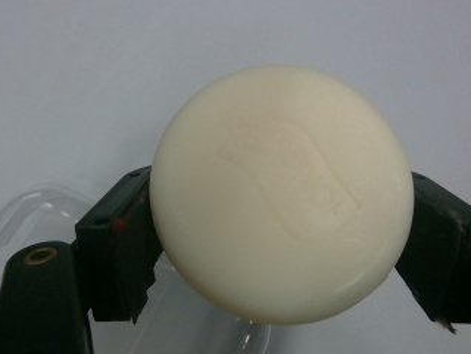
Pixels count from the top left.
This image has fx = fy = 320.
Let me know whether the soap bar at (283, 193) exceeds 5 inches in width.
Nope.
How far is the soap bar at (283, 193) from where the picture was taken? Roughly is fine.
7 centimeters.
